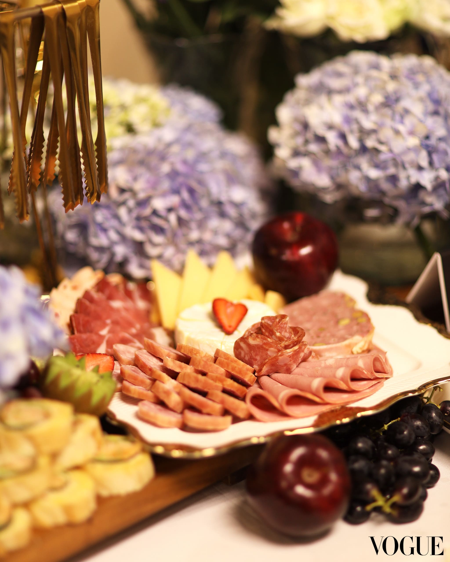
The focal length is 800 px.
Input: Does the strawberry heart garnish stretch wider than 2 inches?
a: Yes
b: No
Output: b
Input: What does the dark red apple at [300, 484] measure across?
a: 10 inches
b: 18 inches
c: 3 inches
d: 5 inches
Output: c
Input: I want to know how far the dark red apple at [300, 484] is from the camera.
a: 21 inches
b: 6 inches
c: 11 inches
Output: a
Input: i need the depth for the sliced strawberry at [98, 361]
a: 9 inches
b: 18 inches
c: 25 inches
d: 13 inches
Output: c
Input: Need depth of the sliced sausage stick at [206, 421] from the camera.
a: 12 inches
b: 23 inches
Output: b
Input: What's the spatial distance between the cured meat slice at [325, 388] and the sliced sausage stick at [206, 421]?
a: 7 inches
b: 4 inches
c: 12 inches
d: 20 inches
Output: b
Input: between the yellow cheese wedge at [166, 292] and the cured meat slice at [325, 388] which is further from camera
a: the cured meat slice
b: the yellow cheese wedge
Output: b
